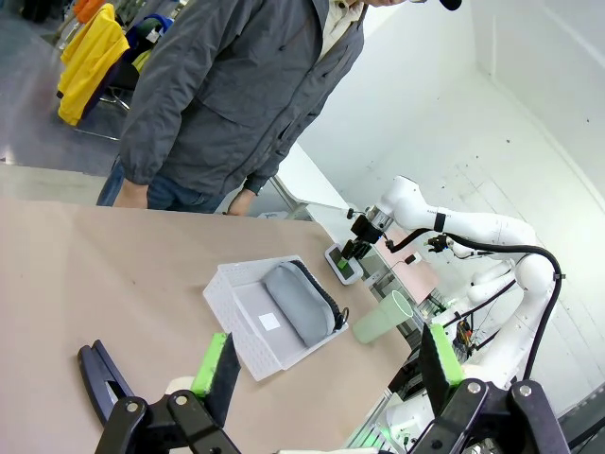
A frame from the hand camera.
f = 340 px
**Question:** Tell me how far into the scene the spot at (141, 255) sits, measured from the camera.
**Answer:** That's 56.6 cm.

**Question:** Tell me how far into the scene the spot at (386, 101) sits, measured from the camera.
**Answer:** That's 323.8 cm.

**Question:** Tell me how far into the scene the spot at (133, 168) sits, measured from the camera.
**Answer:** That's 57.1 cm.

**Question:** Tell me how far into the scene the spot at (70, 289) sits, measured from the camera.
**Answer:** That's 41.1 cm.

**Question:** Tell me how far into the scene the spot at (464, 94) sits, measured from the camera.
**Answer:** That's 364.4 cm.

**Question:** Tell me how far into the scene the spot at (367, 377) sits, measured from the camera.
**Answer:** That's 82.8 cm.

